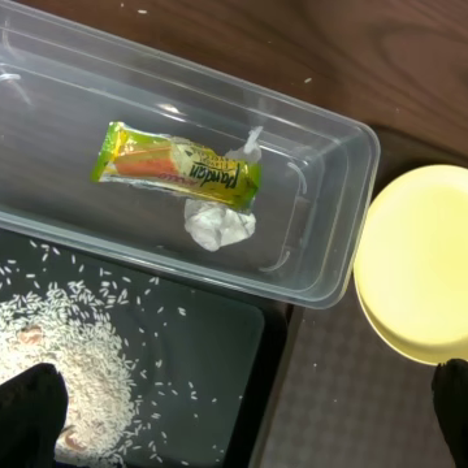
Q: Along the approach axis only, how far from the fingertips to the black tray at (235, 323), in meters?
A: 0.232 meters
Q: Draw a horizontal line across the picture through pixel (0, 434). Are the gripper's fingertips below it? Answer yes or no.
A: no
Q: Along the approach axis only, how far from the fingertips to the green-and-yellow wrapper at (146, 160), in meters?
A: 0.258 meters
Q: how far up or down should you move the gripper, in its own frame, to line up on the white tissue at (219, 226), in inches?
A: 2.9 inches down
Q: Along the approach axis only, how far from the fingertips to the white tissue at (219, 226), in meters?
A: 0.241 meters
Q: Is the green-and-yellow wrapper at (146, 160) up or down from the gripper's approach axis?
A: down
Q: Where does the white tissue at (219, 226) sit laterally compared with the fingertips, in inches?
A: 0.9 inches left
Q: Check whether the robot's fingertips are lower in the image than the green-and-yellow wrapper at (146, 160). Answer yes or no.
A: yes
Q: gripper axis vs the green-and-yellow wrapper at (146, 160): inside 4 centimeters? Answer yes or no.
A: no
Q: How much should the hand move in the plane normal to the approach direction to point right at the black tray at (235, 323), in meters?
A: 0.009 meters left and 0.163 meters down
